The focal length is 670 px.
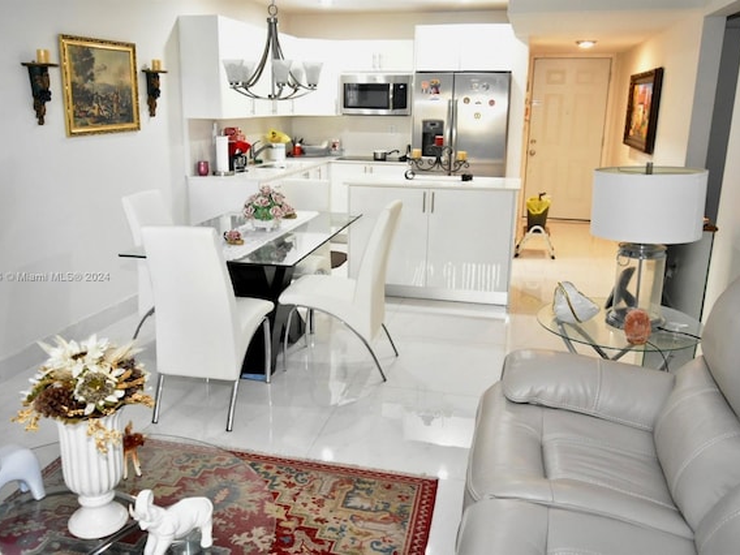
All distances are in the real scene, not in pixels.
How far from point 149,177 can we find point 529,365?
11.8ft

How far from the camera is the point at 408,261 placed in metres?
5.29

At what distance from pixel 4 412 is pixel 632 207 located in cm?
315

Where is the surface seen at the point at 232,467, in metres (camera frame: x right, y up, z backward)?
(-0.45, -0.63, -2.22)

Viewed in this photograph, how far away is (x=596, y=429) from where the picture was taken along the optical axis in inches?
92.5

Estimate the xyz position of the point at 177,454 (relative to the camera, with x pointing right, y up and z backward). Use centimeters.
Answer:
(-65, -59, -226)

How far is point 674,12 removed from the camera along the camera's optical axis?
4.96 meters

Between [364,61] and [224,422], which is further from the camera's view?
[364,61]

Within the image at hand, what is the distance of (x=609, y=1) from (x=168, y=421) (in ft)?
13.6

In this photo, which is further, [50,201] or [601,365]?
[50,201]

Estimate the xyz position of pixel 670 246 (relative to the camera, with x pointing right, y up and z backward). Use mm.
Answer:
(1683, 172, -3800)

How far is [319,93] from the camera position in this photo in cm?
731

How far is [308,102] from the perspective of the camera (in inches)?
283

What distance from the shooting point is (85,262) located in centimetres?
442

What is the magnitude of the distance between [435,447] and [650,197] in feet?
4.68

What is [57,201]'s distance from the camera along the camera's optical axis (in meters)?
4.11

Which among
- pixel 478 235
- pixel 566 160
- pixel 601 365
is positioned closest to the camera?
pixel 601 365

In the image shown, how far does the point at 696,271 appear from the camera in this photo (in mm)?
3525

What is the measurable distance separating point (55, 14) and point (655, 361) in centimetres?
386

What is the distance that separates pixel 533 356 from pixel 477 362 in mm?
1540

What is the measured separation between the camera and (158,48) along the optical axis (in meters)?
5.12

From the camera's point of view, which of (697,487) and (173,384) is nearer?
(697,487)

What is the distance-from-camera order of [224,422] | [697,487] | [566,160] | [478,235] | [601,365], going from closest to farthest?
1. [697,487]
2. [601,365]
3. [224,422]
4. [478,235]
5. [566,160]
